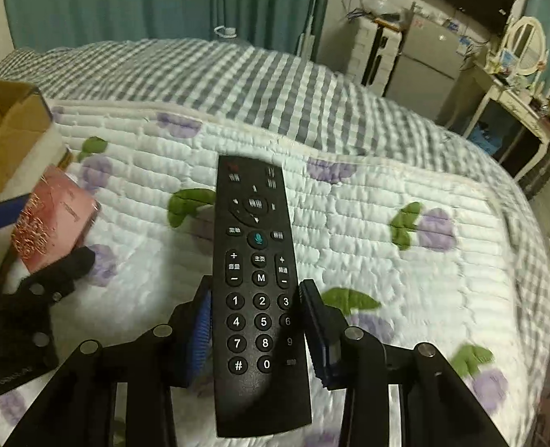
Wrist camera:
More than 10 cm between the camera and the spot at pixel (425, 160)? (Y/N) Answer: Y
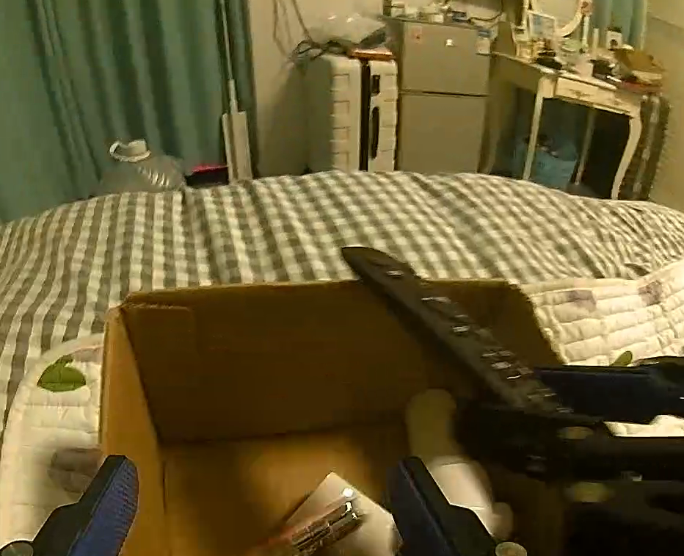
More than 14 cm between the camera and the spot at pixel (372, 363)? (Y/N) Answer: Y
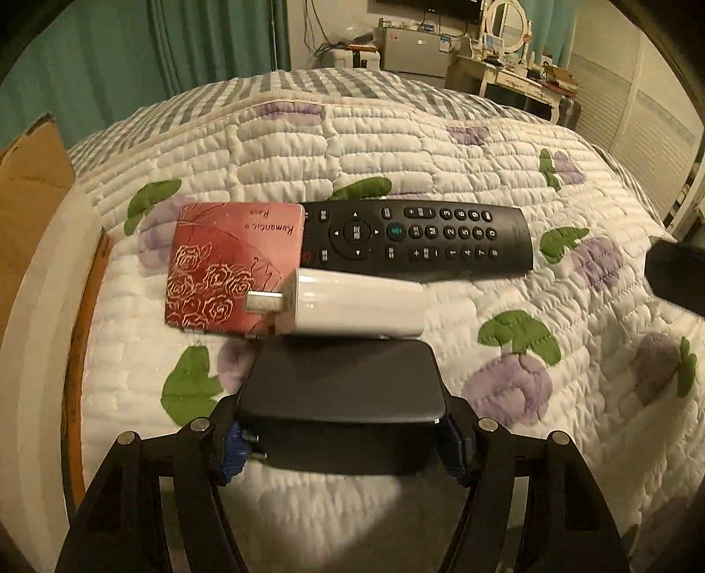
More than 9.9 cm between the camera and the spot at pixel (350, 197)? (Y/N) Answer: Y
